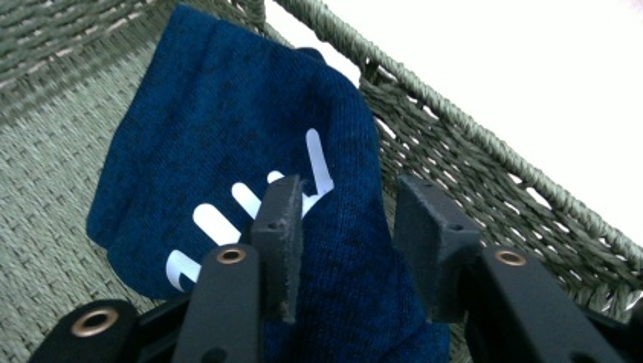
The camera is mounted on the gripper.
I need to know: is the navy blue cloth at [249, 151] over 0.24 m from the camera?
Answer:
no
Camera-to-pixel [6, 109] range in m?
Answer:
Along the camera's viewing axis, pixel [6, 109] is 0.257 m out.
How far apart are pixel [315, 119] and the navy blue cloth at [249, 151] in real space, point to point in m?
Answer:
As the crow flies, pixel [315, 119] to the navy blue cloth at [249, 151] is 0.040 m.
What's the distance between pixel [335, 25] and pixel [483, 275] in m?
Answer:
As the crow flies, pixel [335, 25] to pixel [483, 275] is 0.126 m.
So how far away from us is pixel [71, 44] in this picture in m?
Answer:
Seen from the camera, pixel [71, 44] lies at a depth of 0.273 m.
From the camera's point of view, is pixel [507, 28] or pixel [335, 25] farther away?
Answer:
Out of pixel [335, 25] and pixel [507, 28], the one further from the camera is pixel [507, 28].
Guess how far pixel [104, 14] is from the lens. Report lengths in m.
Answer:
Looking through the camera, pixel [104, 14] is about 0.277 m away.
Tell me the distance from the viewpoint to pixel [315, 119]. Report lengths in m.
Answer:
The distance between the lens and pixel [315, 119] is 0.153 m.
